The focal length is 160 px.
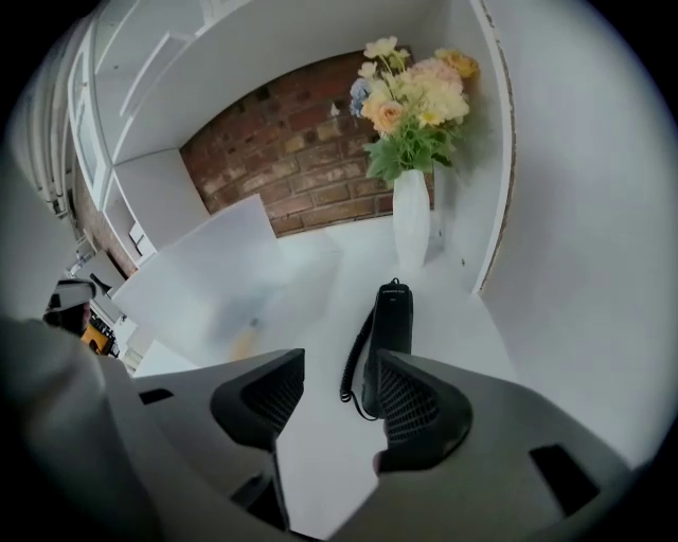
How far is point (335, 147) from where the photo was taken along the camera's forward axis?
1.218 feet

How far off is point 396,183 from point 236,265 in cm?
33.5

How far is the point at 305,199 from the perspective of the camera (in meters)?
0.480

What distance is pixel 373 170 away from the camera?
21.0 cm

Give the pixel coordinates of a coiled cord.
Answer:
(350,371)

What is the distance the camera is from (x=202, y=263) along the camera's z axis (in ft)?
0.693

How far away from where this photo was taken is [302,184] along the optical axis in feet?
1.474

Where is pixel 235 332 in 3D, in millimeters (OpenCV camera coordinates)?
(-214, 122, 285)

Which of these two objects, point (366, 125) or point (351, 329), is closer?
point (351, 329)

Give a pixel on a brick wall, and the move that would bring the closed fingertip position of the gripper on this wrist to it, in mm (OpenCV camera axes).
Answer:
(285, 159), offset (-153, -390, 294)

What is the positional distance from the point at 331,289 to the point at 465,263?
290 mm

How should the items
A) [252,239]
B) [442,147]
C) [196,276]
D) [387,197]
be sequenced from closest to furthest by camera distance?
[442,147]
[196,276]
[252,239]
[387,197]

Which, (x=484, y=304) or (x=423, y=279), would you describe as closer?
(x=484, y=304)

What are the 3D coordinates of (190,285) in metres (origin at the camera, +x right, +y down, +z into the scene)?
(-0.230, 0.018, 0.193)

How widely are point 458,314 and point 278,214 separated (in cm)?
57.9

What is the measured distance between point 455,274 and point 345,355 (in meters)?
0.275

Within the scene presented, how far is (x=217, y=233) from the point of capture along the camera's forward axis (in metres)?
0.233

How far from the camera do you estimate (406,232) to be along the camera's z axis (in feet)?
0.984

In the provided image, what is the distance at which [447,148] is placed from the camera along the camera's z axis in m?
0.145
